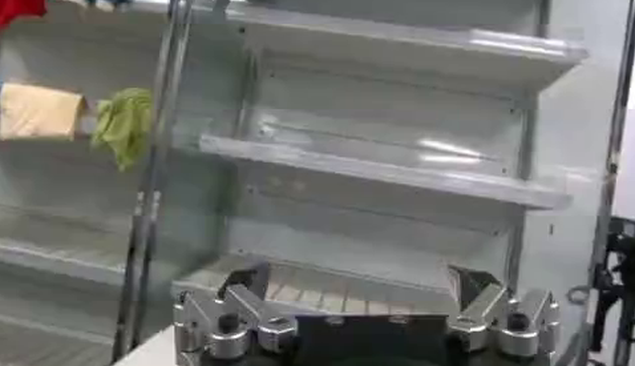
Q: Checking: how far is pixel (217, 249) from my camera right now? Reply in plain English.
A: Its depth is about 1.41 m.
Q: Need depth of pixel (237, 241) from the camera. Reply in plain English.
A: It's about 1.45 m away.
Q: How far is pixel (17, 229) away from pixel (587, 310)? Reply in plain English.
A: Just about 1.52 m.
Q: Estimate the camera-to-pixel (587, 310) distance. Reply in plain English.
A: 0.88 m from the camera.
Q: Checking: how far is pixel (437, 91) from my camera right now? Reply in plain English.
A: It's roughly 1.40 m from the lens.
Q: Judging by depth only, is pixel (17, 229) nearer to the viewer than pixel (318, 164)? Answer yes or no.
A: No
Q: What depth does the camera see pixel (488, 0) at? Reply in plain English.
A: I'd estimate 1.40 m.
